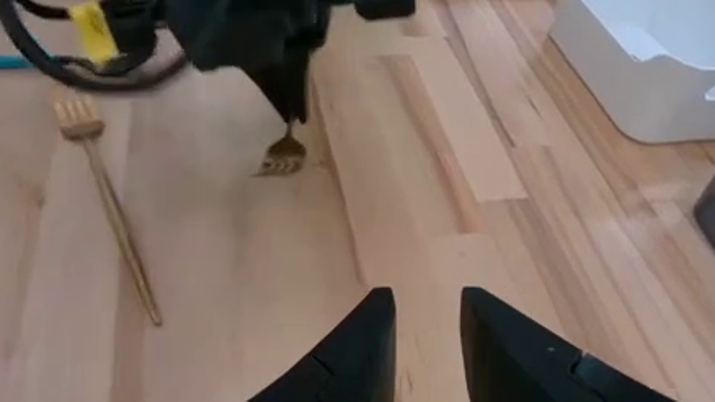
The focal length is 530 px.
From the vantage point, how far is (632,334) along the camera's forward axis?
1.030 feet

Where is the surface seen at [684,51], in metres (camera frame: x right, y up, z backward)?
(0.328, 0.150, -0.517)

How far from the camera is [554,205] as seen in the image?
0.380m

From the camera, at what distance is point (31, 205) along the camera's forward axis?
331mm

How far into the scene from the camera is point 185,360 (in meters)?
0.277

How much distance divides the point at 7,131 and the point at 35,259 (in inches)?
4.49

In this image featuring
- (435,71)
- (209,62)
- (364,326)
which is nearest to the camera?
(364,326)

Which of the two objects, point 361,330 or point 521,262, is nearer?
point 361,330

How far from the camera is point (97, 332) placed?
11.08 inches

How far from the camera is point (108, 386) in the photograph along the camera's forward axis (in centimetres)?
26.4

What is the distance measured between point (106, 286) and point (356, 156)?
0.183 m

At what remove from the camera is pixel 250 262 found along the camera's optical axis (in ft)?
1.051

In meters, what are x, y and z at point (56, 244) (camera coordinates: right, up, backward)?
(-0.173, -0.025, -0.314)

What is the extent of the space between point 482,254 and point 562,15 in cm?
29.1

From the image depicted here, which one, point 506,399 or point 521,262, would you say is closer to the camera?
point 506,399

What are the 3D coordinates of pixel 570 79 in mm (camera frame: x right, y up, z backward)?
(199, 113, -488)

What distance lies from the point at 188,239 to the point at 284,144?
103 mm

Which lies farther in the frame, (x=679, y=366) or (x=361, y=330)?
(x=679, y=366)

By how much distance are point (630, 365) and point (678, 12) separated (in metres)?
0.395

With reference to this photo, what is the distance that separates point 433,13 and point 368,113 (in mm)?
179

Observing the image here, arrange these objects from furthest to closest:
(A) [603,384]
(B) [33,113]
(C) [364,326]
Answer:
(B) [33,113], (C) [364,326], (A) [603,384]

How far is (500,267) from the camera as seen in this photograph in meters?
0.337

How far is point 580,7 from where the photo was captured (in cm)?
47.4
